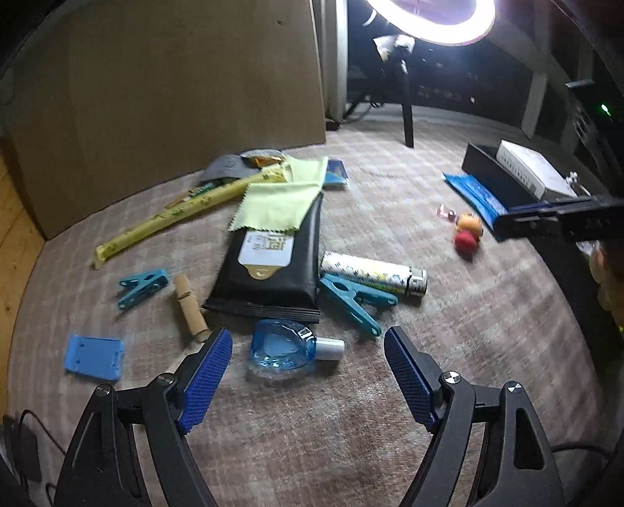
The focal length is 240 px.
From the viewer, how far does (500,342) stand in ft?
0.43

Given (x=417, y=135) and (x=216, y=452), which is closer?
(x=216, y=452)

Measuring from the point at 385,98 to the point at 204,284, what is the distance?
0.51 metres

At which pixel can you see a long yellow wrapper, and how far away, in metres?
[171, 218], 0.219 metres

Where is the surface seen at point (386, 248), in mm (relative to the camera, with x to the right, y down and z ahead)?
(66, -14, 195)

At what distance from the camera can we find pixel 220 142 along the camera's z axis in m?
0.29

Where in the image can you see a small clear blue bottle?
(284,349)

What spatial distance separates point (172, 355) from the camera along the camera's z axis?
14.0 centimetres

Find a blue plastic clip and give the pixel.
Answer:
[95,357]

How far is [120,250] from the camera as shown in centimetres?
20.8

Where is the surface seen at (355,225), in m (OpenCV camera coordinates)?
(0.043, -0.035, 0.214)

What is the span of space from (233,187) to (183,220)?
6.4 cm

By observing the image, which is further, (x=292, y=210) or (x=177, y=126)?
(x=177, y=126)

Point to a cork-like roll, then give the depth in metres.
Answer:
(189,306), 0.152 metres

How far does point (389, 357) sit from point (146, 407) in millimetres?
106

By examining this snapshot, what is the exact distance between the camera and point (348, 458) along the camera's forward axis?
100mm

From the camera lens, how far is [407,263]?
18.4cm

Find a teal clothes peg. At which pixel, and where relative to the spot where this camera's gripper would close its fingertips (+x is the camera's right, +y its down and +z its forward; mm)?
[353, 298], offset (29, -13, 22)

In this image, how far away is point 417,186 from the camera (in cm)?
25.6

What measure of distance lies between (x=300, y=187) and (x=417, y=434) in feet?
0.76

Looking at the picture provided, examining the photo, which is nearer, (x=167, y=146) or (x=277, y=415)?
(x=277, y=415)

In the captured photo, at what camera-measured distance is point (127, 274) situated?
0.615 feet

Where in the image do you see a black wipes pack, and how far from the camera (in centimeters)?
[272,268], 17.0 centimeters
